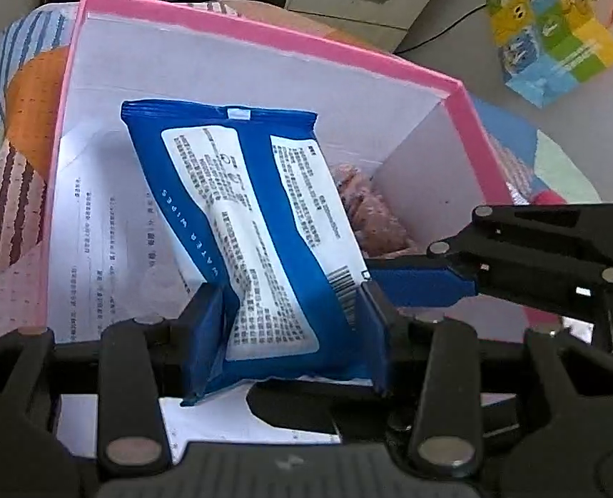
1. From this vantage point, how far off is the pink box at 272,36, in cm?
22.8
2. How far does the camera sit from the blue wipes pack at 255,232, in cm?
16.5
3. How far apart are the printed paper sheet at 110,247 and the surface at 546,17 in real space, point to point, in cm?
78.6
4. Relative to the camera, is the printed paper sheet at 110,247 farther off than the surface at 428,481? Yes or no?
Yes
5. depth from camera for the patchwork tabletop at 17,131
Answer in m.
0.258
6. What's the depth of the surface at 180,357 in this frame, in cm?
10.6
